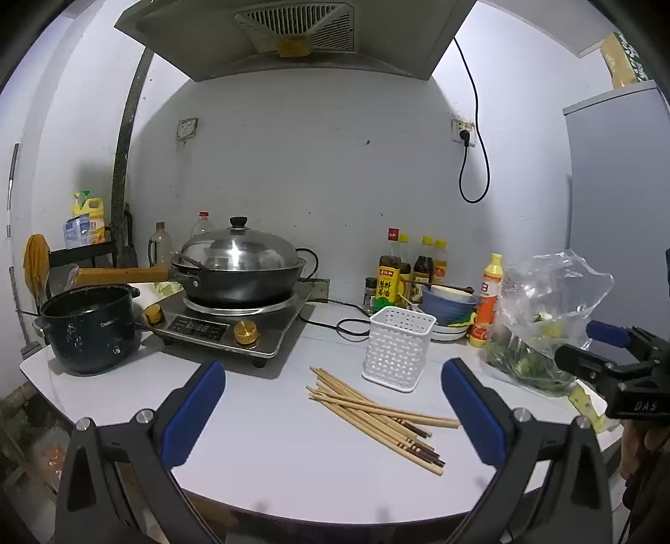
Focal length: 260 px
Question: Length of the straight line joining the spot at pixel (420, 179) and the spot at pixel (533, 330), in centimetres?
Answer: Approximately 59.3 centimetres

Question: is the spot at pixel (552, 312) closer than 20 centimetres to the camera
(yes/no)
Answer: No

Question: Please tell me the depth of the spot at pixel (455, 240) as seen from the camera. Answer in centimetres.
Answer: Approximately 79.1 centimetres

Question: dist the spot at pixel (414, 83) to the spot at pixel (318, 401), in centimetres?
Answer: Approximately 99.3 centimetres

Question: Estimate depth: the spot at pixel (420, 179). Answer in centimetres.
Answer: Approximately 75.5 centimetres

Question: Note to self: check how much farther the spot at pixel (414, 83) is from the camera than the spot at pixel (318, 401). Answer in centimetres.
Answer: Approximately 28.3 centimetres

Question: Distance of the spot at pixel (465, 116) from the lens, in centimetres?
Answer: Approximately 67.8 centimetres

Question: What distance is the spot at pixel (533, 330) from the camera at, in centimetres?
Answer: Approximately 34.8 centimetres

